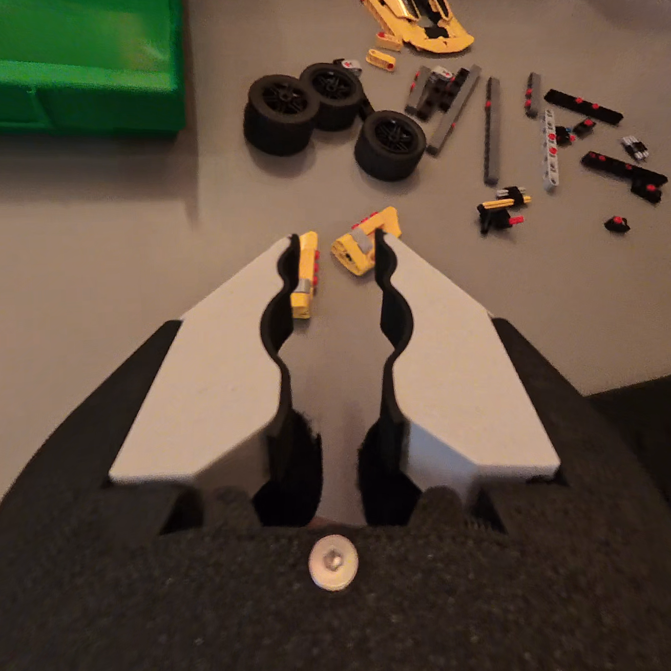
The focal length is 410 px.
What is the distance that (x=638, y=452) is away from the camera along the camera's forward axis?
206mm

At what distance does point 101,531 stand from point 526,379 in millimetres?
73

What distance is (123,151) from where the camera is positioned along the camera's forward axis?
226 mm

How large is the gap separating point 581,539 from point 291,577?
3.9 centimetres

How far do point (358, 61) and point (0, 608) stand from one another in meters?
0.353

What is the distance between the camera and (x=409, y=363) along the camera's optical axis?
0.084 m

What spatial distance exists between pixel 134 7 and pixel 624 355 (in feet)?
1.320

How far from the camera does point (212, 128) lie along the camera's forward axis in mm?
245

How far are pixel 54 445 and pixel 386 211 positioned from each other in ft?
0.709

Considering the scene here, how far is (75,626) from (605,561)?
6.4 centimetres

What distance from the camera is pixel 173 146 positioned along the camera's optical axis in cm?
23.5

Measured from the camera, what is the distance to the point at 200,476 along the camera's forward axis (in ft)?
0.220

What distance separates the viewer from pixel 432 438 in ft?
0.234

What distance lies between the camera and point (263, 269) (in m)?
0.111

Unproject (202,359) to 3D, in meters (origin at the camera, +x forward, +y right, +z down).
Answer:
(0.085, -0.027, 0.004)

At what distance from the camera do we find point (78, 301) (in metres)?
0.195

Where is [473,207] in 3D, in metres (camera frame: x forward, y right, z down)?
(0.268, 0.093, -0.089)

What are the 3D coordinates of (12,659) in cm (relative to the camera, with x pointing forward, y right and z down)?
(4.9, -3.4, 3.3)
